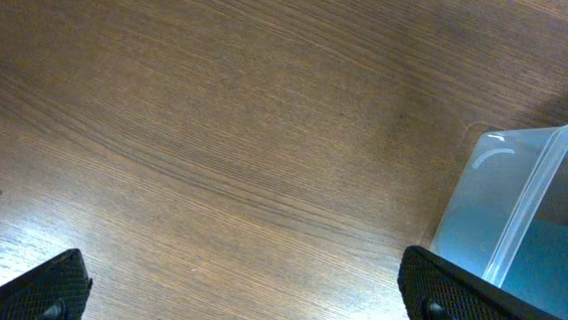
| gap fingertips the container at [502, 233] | 0.201 meters |
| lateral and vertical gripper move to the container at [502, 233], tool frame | right 0.165 meters; down 0.068 meters |
